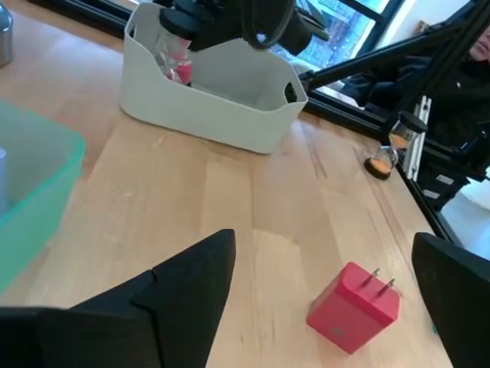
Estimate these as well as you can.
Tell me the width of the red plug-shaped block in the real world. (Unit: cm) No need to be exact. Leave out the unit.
6
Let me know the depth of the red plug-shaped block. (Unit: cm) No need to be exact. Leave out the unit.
23
